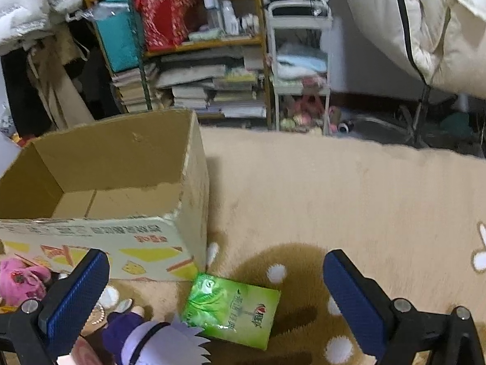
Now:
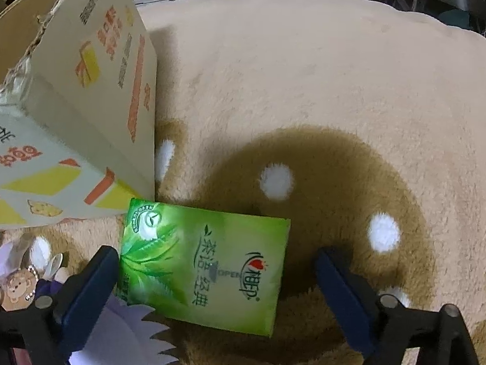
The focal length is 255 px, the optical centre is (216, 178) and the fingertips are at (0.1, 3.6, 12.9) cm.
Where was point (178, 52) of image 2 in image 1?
[224, 182]
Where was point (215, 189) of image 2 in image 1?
[242, 273]
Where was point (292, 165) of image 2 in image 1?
[286, 265]
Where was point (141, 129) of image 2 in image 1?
[203, 233]
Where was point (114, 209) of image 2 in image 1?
[179, 277]
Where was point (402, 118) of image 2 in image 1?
[361, 238]
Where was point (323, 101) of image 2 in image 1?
[311, 228]
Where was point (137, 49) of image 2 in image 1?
[203, 182]
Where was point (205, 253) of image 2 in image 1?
[236, 302]
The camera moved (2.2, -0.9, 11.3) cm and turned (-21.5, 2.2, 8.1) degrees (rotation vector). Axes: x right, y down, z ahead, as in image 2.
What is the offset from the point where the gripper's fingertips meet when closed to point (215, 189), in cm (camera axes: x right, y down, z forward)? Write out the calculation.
In image 1: (242, 273)
Lens distortion: too large to triangulate
Estimated depth ≈ 14.7 cm
Right of the camera = (x − centre x) × depth ÷ focal length = (215 − 216) × 14.7 ÷ 255 = -0.1 cm
Down from the camera = (y − centre y) × depth ÷ focal length = (189 − 178) × 14.7 ÷ 255 = 0.6 cm
From the fingertips = (right, down, depth) − fingertips = (-0.1, 0.6, 14.7) − (0.1, 3.6, 12.9) = (-0.2, -3.0, 1.8) cm
If I closed now, would that point be between the fingertips? no
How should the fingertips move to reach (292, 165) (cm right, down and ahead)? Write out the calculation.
In image 1: (286, 265)
Lens distortion: too large to triangulate
Estimated depth ≈ 14.2 cm
Right of the camera ≈ 4.4 cm
Down from the camera ≈ -0.7 cm
From the fingertips = (right, down, depth) − fingertips = (4.4, -0.7, 14.2) − (0.1, 3.6, 12.9) = (4.3, -4.3, 1.3) cm
If I closed now, would that point be between the fingertips? no
